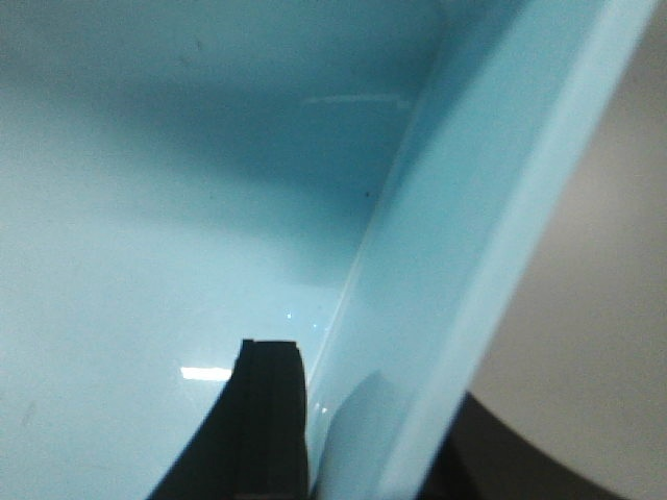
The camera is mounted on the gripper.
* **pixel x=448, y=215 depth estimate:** 4 in
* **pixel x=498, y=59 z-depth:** 4 in
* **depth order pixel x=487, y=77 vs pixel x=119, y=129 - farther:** Pixel x=119, y=129
